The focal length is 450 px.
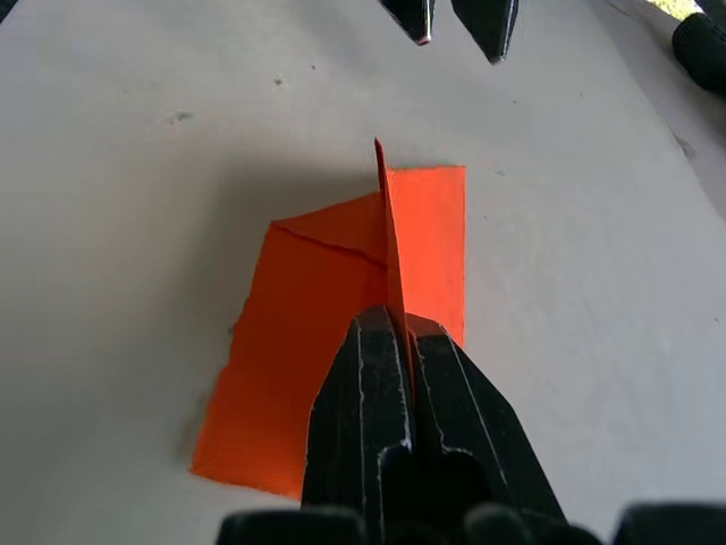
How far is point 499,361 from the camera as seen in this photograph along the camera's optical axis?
153 mm

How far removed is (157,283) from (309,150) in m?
0.076

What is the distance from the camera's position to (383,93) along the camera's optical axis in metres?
0.202

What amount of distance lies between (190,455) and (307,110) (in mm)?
133

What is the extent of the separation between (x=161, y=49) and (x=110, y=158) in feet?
0.188

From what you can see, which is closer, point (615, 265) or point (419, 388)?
point (419, 388)

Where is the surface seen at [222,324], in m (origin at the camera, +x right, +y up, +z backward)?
(-0.038, -0.015, -0.120)

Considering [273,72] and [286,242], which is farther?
[273,72]

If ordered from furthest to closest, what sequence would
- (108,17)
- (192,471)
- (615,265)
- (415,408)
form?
1. (615,265)
2. (108,17)
3. (192,471)
4. (415,408)

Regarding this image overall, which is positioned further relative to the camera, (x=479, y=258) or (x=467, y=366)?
(x=479, y=258)

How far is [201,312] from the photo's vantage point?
120 millimetres

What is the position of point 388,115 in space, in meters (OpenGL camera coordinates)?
(0.011, 0.068, -0.196)

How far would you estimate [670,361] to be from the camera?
19.4 cm

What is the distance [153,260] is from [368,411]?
0.088 meters

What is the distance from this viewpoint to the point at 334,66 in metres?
0.198

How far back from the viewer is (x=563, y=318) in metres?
0.178

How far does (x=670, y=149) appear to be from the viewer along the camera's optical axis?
31.6 centimetres

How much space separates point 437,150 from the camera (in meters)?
0.196

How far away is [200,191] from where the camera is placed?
140mm

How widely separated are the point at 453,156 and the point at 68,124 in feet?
0.479

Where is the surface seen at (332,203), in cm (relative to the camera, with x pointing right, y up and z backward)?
(-1.1, 2.3, -15.5)

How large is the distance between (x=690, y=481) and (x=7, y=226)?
0.764 feet

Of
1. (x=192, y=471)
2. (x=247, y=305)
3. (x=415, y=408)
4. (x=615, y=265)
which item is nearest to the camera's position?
(x=415, y=408)
